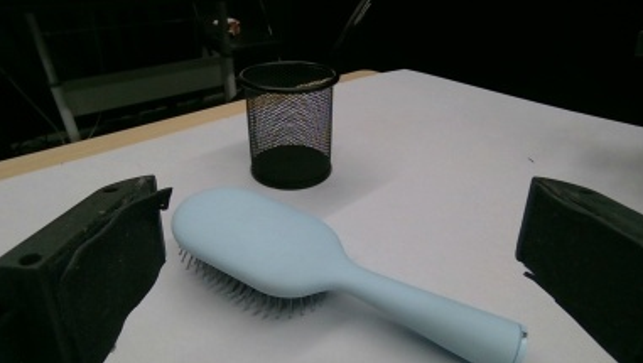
the hairbrush at pixel (297, 257) z distance from camera = 0.221 metres
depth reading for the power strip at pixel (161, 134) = not in frame
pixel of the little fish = not found
